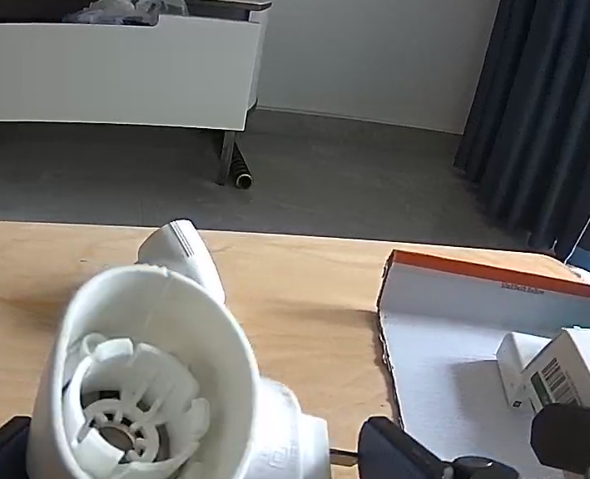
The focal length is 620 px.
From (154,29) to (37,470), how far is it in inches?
40.79

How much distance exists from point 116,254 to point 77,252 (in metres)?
0.028

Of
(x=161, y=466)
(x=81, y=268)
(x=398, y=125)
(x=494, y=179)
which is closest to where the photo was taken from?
(x=161, y=466)

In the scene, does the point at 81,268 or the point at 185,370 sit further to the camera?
the point at 81,268

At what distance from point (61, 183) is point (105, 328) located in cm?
120.6

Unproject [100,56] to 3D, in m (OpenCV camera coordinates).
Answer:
(-0.335, -0.328, 1.031)

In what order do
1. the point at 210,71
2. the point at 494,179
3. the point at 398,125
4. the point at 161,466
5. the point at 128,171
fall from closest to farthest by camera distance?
the point at 161,466 < the point at 210,71 < the point at 128,171 < the point at 494,179 < the point at 398,125

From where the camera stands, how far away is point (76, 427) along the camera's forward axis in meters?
0.099

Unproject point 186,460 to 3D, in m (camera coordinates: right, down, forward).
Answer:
(-0.019, 0.040, 0.107)

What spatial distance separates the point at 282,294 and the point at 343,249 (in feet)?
0.275

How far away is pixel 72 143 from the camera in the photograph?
4.535ft

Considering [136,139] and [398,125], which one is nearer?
[136,139]

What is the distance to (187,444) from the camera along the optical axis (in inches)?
4.30

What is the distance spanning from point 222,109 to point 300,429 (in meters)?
1.080

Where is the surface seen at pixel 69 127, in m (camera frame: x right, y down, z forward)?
(-0.545, -0.282, 1.443)

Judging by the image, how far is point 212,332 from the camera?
11.3 cm

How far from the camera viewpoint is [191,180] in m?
1.341

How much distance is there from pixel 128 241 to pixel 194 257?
0.112 m

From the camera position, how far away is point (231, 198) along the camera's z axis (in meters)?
1.310

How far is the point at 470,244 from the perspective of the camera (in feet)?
4.404

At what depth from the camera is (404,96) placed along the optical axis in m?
1.673

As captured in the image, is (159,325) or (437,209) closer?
(159,325)

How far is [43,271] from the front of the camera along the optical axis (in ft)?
1.276
